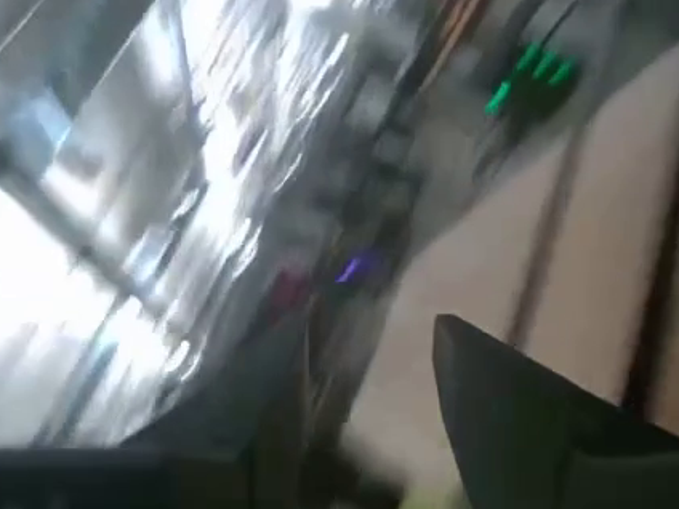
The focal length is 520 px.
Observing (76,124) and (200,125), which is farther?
(200,125)

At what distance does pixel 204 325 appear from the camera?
164.43 inches

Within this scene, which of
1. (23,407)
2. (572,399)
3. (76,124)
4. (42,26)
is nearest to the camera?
(572,399)

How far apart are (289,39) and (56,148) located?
1.671m

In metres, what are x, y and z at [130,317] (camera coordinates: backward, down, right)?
(-3.918, 0.478, -1.581)

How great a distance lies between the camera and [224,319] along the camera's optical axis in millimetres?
4159

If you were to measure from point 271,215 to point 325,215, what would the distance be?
0.427 m

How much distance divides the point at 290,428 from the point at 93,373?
13.669ft

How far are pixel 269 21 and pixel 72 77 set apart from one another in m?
1.359

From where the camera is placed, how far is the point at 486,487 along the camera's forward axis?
81mm

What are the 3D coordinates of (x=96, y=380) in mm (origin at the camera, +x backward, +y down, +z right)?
(-3785, 920, -1776)

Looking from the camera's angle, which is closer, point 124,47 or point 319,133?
point 124,47

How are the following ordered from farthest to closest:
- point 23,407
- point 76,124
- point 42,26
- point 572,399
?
point 23,407
point 76,124
point 42,26
point 572,399

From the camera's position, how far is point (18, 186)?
111.96 inches

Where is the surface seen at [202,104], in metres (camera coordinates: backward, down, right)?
(-3.698, -1.071, -0.980)

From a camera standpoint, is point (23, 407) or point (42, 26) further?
point (23, 407)

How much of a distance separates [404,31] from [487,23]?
1.758ft

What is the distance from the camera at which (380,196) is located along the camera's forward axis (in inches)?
145.94

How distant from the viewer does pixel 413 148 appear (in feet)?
11.797

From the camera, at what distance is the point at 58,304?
134.59 inches

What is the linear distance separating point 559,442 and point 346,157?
3731 mm

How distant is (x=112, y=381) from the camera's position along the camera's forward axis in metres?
3.890

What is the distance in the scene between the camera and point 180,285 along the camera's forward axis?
4108mm
